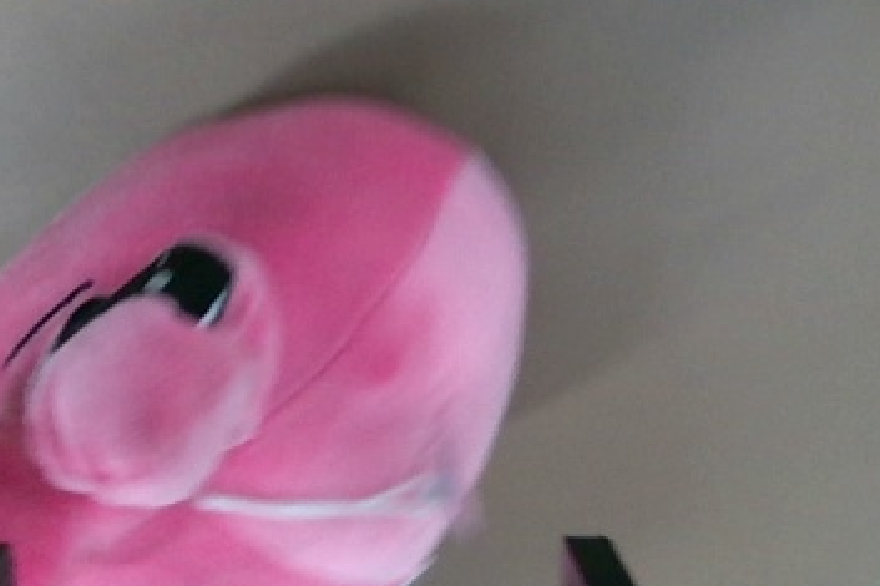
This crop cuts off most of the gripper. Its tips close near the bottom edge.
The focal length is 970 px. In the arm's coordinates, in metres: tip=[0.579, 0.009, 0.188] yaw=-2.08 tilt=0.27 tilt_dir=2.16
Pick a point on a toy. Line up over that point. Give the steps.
Toy: pixel (225, 397)
Going straight down, the gripper lands at: (339, 370)
Error right in the picture ~ -0.021 m
Error up in the picture ~ 0.005 m (measured in the arm's xy plane; from this camera angle, the point appears below the landing spot)
Picture right, in the arm's axes = (cos(yaw), sin(yaw)) = (cos(-2.08), sin(-2.08)) = (-0.487, -0.873)
Picture up, in the arm's axes = (-sin(yaw), cos(yaw)) = (0.873, -0.487)
Move = error right * picture right + error up * picture up = -0.021 * (-0.487, -0.873) + 0.005 * (0.873, -0.487) = (0.015, 0.016) m
Goal = tip + move = (0.579, 0.009) + (0.015, 0.016) = (0.594, 0.025) m
Distance to move = sqrt(0.015**2 + 0.016**2) = 0.022 m
Lined up before moving (within 0.02 m)? 0.022 >= 0.02, so no
